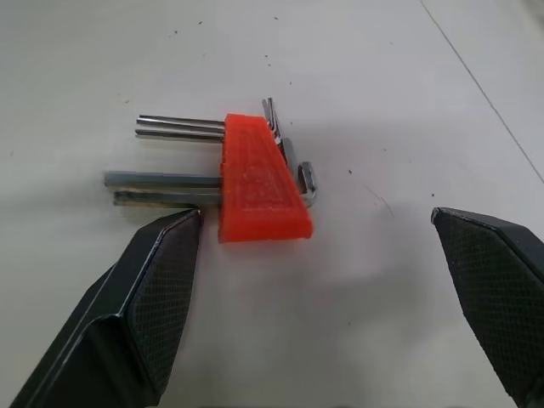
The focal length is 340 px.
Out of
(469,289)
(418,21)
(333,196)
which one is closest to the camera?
(469,289)

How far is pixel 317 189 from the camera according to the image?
118mm

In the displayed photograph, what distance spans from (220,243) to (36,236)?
0.048 metres

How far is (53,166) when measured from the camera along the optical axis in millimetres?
93

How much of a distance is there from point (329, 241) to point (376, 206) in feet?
0.081

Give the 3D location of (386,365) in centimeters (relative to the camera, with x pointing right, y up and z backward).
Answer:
(3.4, -4.7, -9.6)

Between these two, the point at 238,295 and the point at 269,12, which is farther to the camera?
the point at 269,12

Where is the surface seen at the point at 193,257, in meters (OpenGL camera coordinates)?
(-0.021, -0.015, -0.093)

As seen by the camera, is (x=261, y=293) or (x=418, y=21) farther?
(x=418, y=21)

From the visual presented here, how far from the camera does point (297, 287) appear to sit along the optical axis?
10.2 cm

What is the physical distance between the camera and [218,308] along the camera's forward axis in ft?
0.303

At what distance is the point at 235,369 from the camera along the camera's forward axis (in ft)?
0.284

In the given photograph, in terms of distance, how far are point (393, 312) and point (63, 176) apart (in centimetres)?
10.6

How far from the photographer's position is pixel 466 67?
192 mm

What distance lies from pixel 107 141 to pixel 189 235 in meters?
0.039

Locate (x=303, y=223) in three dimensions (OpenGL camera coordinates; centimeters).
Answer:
(1.0, -0.6, -9.6)

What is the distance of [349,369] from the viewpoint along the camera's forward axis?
9.4 cm

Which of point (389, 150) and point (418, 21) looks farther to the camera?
point (418, 21)

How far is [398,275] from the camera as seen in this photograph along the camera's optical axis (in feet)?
0.362

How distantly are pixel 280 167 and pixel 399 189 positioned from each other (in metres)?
0.054

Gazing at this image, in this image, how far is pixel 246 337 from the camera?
0.091m

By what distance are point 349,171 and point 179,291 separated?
0.250ft

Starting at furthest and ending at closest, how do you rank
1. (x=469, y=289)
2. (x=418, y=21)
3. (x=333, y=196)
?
(x=418, y=21) → (x=333, y=196) → (x=469, y=289)
